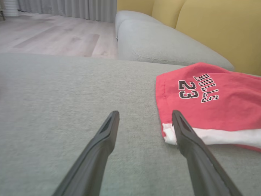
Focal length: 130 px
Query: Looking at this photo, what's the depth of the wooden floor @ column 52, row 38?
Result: The wooden floor @ column 52, row 38 sits about 171.1cm away.
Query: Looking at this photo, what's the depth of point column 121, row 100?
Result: Point column 121, row 100 sits about 20.7cm away.
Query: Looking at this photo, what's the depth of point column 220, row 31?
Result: Point column 220, row 31 sits about 79.2cm away.
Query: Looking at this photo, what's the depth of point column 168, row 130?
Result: Point column 168, row 130 sits about 15.6cm away.
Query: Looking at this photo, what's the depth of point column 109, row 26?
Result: Point column 109, row 26 sits about 283.7cm away.
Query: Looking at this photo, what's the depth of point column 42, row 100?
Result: Point column 42, row 100 sits about 19.4cm away.
